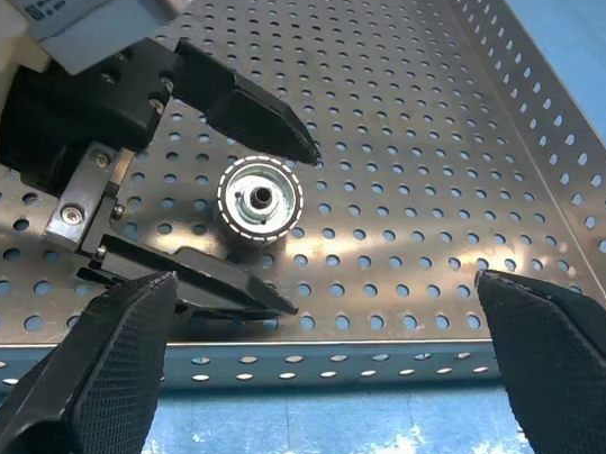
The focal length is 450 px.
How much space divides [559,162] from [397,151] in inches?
4.05

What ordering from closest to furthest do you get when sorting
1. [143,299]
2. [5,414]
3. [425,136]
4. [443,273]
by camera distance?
1. [5,414]
2. [143,299]
3. [443,273]
4. [425,136]

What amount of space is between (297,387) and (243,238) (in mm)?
71

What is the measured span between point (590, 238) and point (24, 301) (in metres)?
0.291

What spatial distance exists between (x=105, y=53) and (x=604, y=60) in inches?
17.32

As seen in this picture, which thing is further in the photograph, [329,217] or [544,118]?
[544,118]

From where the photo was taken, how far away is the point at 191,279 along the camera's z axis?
151 millimetres

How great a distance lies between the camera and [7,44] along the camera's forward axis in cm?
10.4

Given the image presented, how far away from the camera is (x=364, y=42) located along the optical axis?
34.9 cm

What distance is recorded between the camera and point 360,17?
0.370 m

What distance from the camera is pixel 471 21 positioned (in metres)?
0.385

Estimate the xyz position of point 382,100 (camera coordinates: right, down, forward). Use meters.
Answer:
(0.054, -0.087, 0.307)

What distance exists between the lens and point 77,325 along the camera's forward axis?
0.071 m

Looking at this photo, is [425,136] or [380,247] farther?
[425,136]

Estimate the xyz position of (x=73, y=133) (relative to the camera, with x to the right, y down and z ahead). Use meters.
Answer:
(-0.073, -0.030, 0.137)

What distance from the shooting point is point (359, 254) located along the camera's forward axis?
0.740ft

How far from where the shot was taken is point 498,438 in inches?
7.79

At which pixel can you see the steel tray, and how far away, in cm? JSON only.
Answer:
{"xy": [461, 135], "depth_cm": 30.2}
